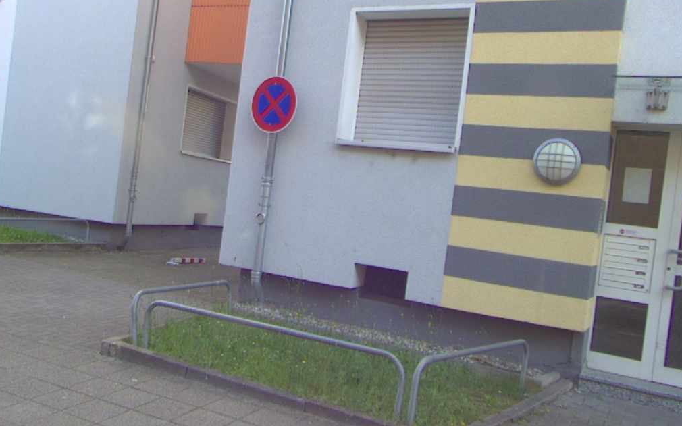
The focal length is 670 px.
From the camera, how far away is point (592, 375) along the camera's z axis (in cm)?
610

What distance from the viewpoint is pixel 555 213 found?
238 inches

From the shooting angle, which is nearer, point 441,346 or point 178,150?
point 441,346

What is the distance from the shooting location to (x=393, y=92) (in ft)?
23.1

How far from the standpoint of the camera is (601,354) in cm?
626

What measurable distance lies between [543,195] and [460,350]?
161 cm

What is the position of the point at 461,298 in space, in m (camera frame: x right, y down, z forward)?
(1.11, 0.77, 6.37)

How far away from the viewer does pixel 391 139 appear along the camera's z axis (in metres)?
7.01

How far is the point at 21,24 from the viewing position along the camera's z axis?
488 inches

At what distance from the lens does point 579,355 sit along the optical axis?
19.9 ft

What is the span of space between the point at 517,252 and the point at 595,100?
55.7 inches

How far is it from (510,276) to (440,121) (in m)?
1.66

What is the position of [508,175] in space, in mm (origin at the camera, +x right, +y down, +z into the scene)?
(1508, -327, 6256)

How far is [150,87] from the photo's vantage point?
12.1 metres

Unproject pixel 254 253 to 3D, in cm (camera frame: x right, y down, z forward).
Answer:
(-97, 43, 735)

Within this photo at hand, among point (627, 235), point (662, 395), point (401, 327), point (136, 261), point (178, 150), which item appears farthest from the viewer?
point (178, 150)

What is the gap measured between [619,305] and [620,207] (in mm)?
844

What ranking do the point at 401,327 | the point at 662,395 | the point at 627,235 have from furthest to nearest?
the point at 401,327 > the point at 627,235 > the point at 662,395

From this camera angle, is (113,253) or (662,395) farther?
(113,253)

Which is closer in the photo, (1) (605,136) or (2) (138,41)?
(1) (605,136)

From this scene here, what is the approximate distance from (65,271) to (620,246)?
6.90 m

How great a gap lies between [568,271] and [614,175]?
100 cm

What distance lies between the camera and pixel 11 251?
9935 mm
